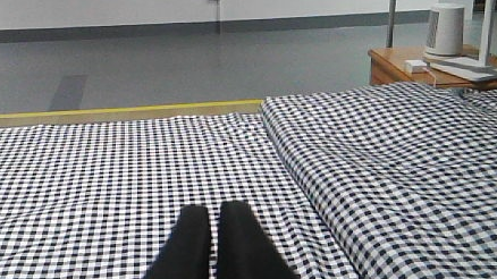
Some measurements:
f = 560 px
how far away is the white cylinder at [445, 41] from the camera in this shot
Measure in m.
1.97 meters

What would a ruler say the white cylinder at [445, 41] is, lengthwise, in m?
0.18 meters

